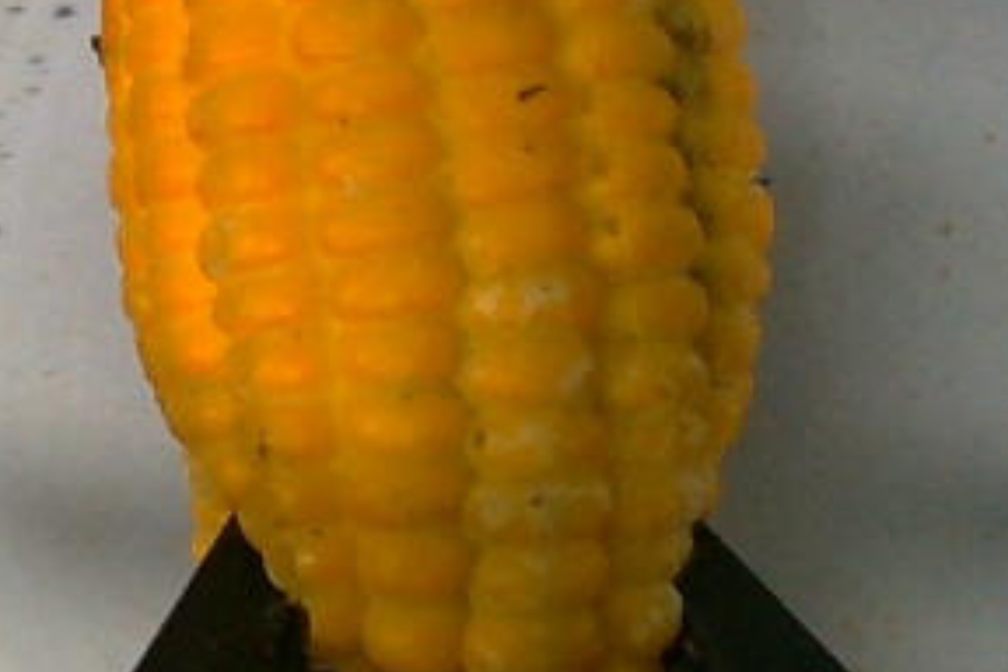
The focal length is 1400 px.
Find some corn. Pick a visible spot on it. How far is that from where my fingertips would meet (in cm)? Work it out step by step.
Where the fingertips would meet: at (412, 504), depth ≈ 10.0 cm
Corn: at (435, 176), depth ≈ 7.7 cm
Forward = object depth - fingertip depth = 7.7 - 10.0 = -2.3 cm
Right of the fingertips ≈ -0.1 cm
Down from the fingertips ≈ -2.3 cm
Straight-line distance = sqrt(forward^2 + right^2 + down^2) = sqrt((-2.3)^2 + (-0.1)^2 + (-2.3)^2) = 3.3 cm
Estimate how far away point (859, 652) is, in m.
0.133
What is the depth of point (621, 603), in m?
0.077
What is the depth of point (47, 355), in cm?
14.0
